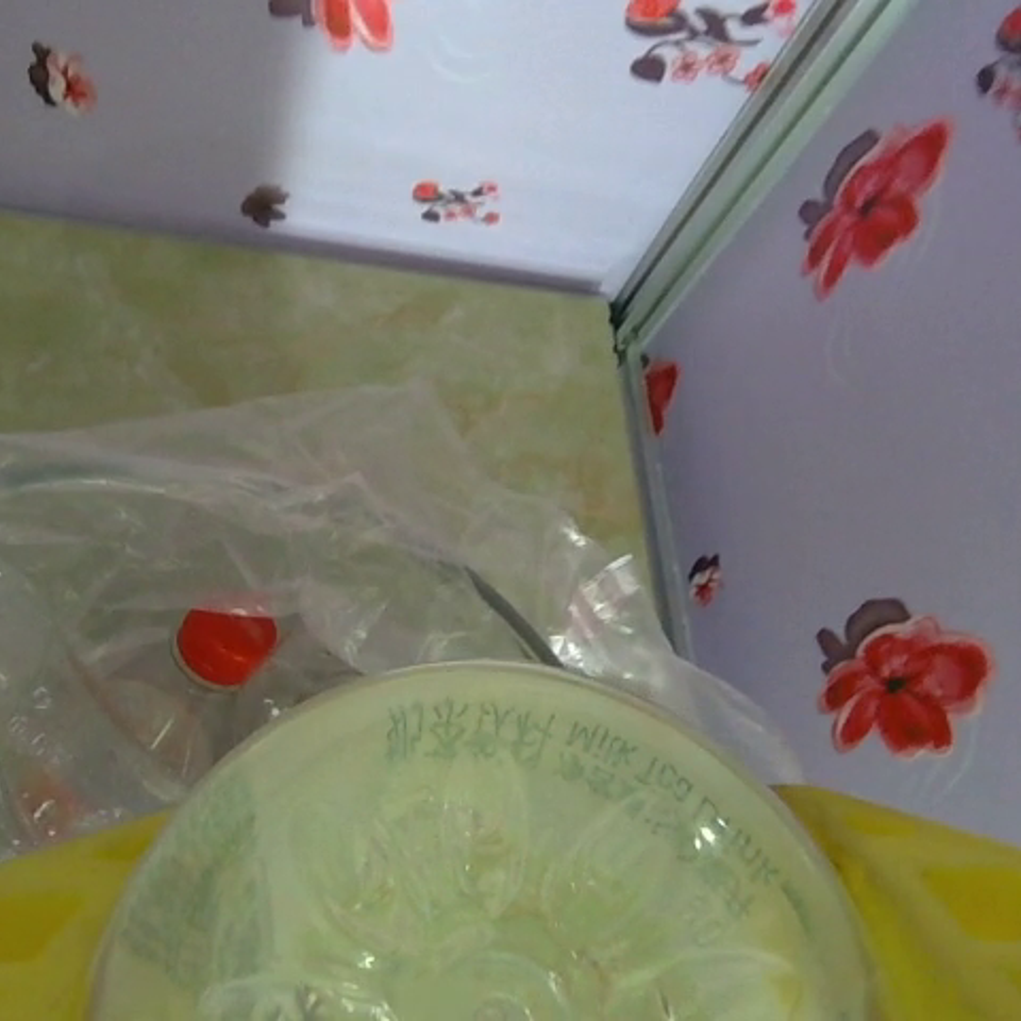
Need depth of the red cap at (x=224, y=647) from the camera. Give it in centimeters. The red cap at (x=224, y=647) sits 27.3 centimeters from the camera.
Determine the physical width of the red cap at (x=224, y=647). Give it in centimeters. In reality, the red cap at (x=224, y=647) is 3.1 centimeters wide.
